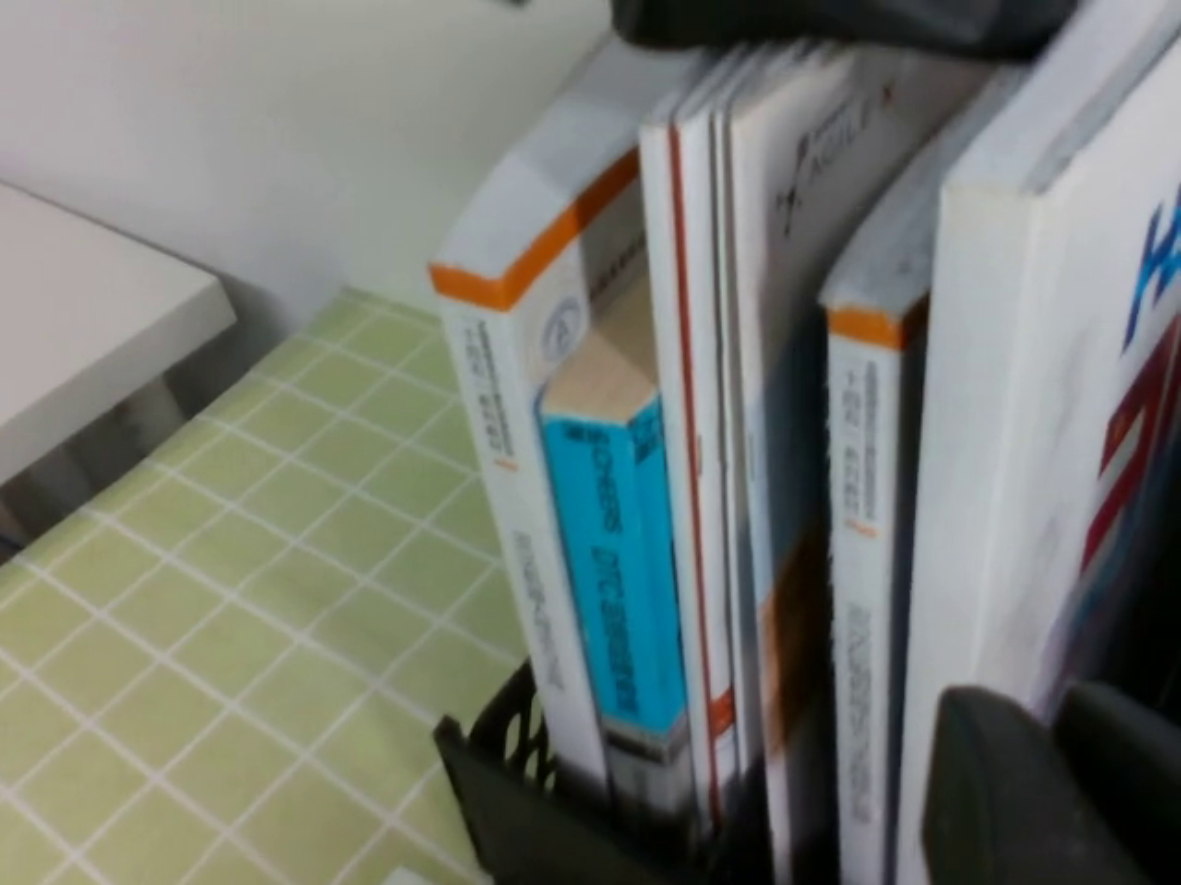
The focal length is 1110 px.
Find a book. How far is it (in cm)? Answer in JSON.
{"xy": [600, 404], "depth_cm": 23.6}
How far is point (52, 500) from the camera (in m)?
0.775
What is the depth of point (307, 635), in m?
0.530
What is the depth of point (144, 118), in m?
0.766
